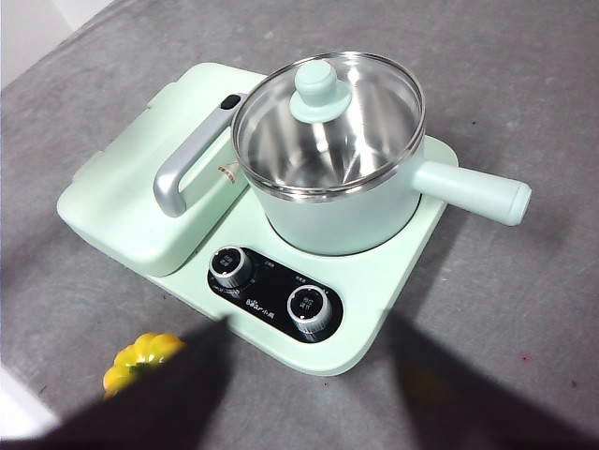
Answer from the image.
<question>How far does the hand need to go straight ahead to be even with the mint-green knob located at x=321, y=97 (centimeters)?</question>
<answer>Around 22.0 cm to go.</answer>
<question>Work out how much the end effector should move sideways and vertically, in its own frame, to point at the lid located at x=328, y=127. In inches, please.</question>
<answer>Shift 0.6 in to the right and 0.9 in up.</answer>
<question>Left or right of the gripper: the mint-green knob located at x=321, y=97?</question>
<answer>My answer: right.</answer>
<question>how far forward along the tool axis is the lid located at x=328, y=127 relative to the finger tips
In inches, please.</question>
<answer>9.0 in from the fingertips.</answer>
